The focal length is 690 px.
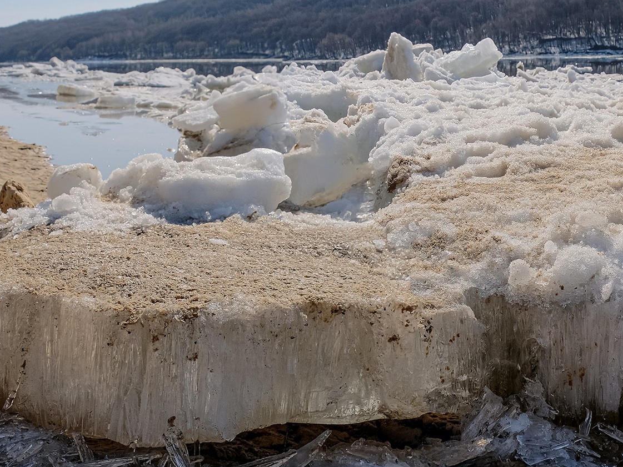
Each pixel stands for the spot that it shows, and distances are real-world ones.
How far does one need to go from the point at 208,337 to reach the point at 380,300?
2.00ft

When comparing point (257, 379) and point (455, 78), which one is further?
point (455, 78)

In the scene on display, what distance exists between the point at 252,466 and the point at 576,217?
5.36ft

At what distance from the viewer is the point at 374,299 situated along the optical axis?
243cm

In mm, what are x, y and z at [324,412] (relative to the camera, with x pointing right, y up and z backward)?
(46, -638, -2446)

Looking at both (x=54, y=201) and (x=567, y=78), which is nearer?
(x=54, y=201)

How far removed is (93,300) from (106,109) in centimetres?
1496

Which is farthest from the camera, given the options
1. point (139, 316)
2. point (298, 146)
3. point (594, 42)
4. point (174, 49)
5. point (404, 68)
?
point (174, 49)

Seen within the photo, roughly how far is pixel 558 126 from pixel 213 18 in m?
75.8

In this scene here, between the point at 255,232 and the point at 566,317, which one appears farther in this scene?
the point at 255,232

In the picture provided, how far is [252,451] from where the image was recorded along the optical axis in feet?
8.09

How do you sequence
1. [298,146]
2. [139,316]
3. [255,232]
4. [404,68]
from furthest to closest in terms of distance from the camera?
[404,68] > [298,146] > [255,232] > [139,316]

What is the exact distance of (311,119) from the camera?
5.83 m

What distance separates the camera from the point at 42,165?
8.32 metres

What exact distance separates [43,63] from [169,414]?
70268 mm

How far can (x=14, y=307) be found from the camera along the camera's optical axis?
8.35 feet

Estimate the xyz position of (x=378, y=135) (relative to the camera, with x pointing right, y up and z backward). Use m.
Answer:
(0.45, 0.66, -4.68)

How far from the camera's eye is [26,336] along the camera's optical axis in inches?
99.6

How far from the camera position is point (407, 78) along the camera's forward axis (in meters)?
8.30

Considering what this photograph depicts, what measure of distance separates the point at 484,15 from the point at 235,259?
37.0m

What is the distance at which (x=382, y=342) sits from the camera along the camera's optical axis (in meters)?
2.38

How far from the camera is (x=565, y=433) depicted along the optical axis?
98.1 inches

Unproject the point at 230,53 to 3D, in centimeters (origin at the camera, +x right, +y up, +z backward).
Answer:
(-678, 1522, -5952)
